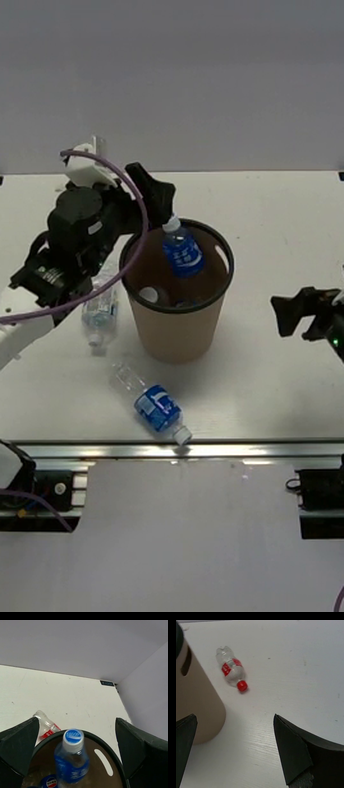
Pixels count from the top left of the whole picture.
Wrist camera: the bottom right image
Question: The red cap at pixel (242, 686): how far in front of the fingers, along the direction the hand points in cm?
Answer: Around 21.4 centimetres forward.

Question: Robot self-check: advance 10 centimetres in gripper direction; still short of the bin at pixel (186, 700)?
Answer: no

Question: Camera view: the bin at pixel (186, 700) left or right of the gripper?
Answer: That's left.

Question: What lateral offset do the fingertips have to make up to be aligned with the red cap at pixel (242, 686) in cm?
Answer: My estimate is 0.9 centimetres right.

